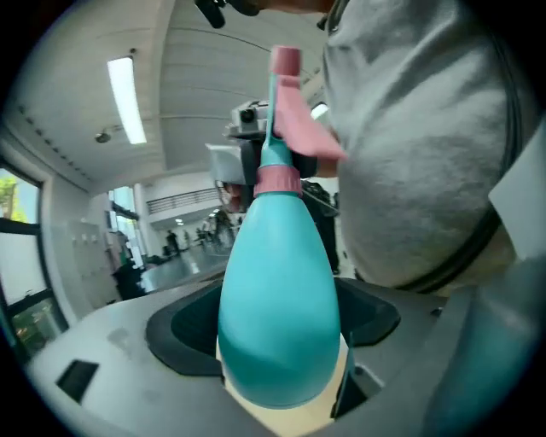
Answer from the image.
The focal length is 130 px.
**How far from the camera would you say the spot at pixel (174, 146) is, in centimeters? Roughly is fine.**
195 cm

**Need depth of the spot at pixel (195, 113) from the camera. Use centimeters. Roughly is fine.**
145 cm

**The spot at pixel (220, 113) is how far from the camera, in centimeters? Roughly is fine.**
166 cm

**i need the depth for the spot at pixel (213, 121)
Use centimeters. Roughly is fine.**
179 cm

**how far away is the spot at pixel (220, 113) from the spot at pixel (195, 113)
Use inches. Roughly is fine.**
16 in

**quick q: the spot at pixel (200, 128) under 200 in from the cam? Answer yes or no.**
yes

